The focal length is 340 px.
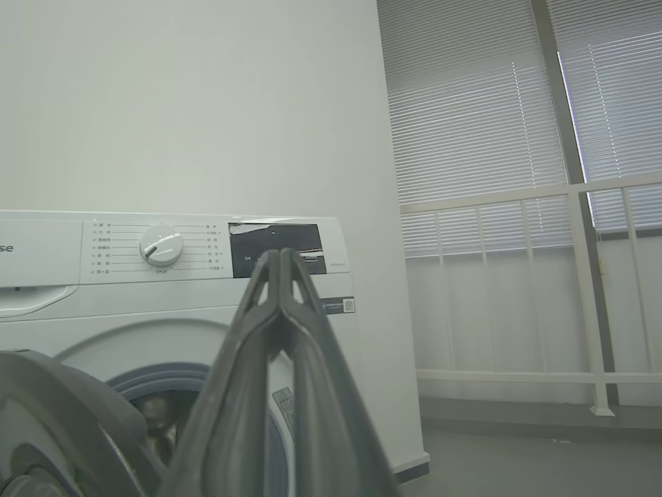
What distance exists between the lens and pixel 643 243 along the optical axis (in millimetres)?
1527

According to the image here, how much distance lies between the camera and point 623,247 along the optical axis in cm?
155.0

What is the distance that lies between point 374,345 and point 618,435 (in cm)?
113.9

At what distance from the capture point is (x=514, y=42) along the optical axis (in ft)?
4.926

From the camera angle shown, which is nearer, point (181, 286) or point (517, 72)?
point (181, 286)

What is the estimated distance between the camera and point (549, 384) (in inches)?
66.93

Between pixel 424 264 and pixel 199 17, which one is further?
pixel 424 264

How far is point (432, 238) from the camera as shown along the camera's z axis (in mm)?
1716

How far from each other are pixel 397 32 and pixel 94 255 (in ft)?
5.562

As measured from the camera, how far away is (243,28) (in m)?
1.019

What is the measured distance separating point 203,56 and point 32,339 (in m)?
0.901

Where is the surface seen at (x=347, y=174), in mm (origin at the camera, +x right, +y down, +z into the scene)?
(56, -261, 1200)

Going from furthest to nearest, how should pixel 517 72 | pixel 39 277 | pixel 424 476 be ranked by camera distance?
pixel 517 72 > pixel 424 476 > pixel 39 277

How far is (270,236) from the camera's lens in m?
0.522

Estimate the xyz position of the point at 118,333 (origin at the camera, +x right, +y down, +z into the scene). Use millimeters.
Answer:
(-276, 111, 409)

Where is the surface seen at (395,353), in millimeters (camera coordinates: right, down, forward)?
(233, 386, 1302)

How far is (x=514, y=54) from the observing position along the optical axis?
4.944 ft

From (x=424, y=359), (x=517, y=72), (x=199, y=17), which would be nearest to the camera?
(x=199, y=17)

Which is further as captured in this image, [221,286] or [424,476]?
[424,476]

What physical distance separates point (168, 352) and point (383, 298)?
933 millimetres

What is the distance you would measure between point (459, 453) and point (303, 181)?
125.5 cm

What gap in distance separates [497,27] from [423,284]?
1.198 meters

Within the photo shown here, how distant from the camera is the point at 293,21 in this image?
3.687 feet
